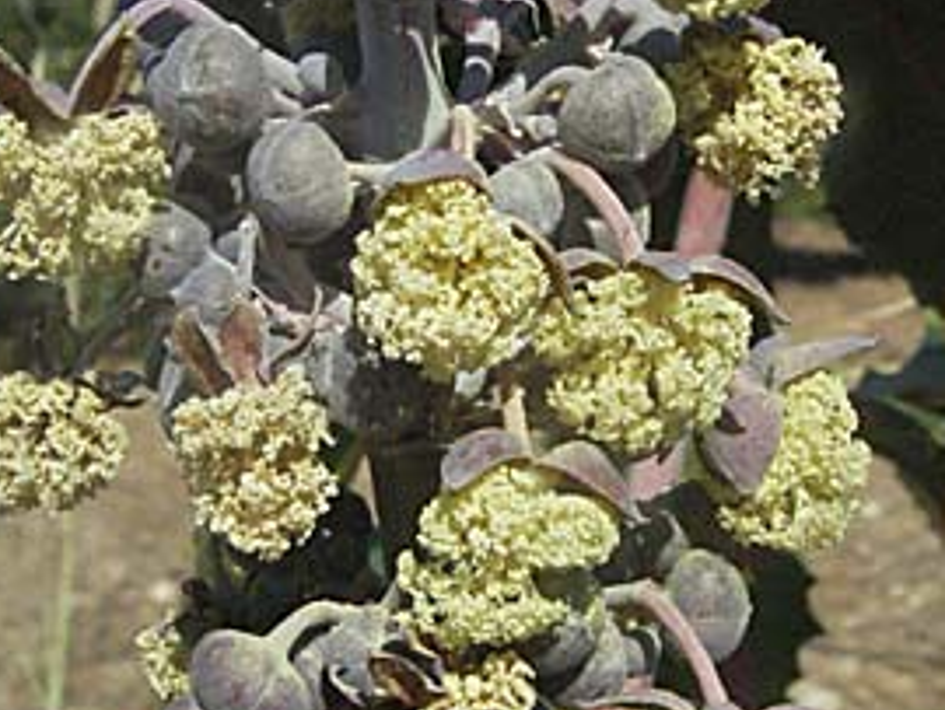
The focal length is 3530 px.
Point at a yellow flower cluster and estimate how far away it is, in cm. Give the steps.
Position in the image: (642, 358)
Opposite edges: (551, 382), (750, 327)
Size in the image = √((750 − 551)² + (382 − 327)²) = 206 px
Physical size ≈ 1.5 cm
Depth = focal length × physical size / size in the image = 3530 × 1.5 / 206 = 25.7 cm
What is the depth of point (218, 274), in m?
0.270
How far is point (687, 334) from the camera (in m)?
0.257
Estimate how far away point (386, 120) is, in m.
0.274
